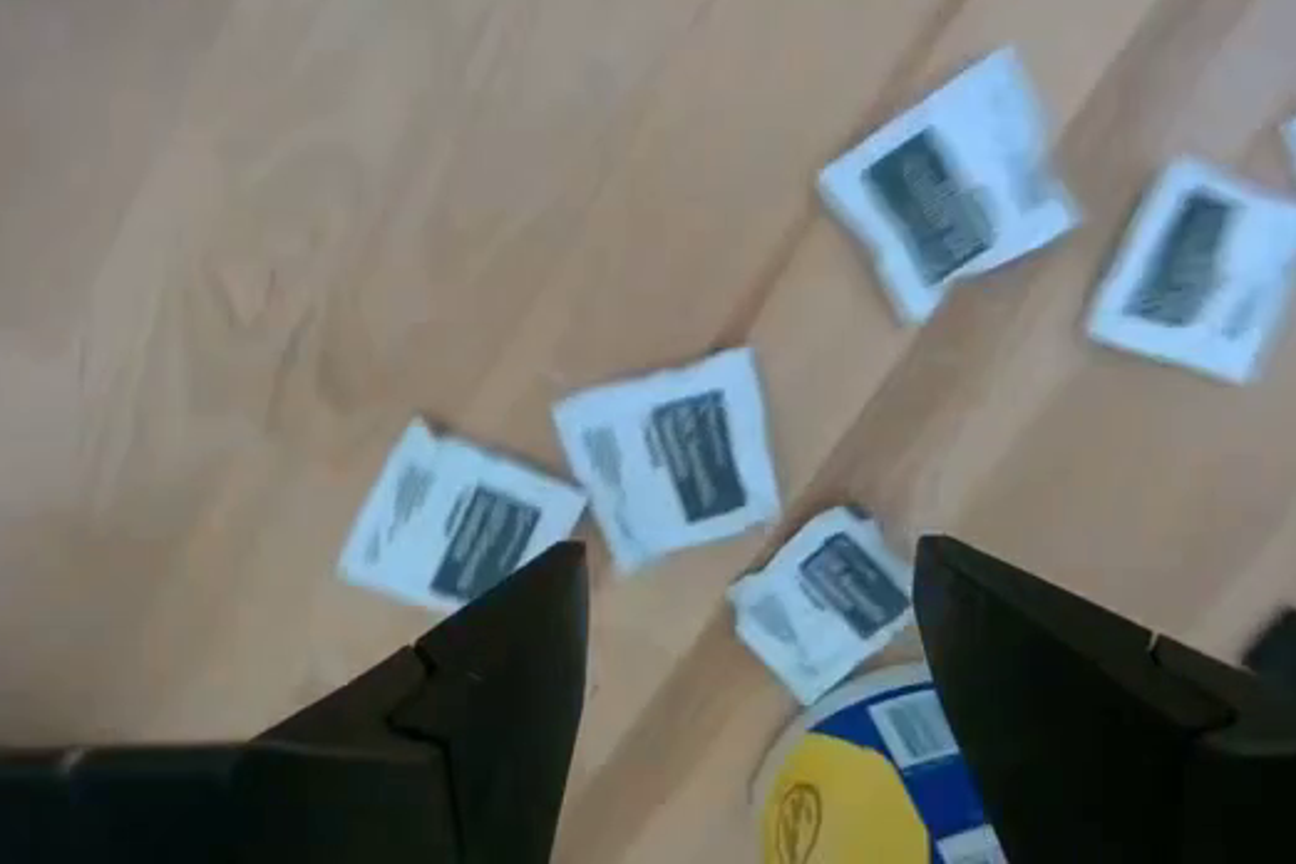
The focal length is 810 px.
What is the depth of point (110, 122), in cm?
18.6
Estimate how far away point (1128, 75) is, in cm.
20.4
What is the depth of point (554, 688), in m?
0.09
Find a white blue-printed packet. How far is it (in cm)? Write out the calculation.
Position in the image: (1197, 289)
Endpoints: (1167, 360), (1243, 184)
Size in the image = sqrt((1243 - 1167)^2 + (360 - 184)^2) = 192 px
True size: about 5.0 cm
Depth = focal length * true size / size in the image = 810 * 5.0 / 192 = 21.1 cm
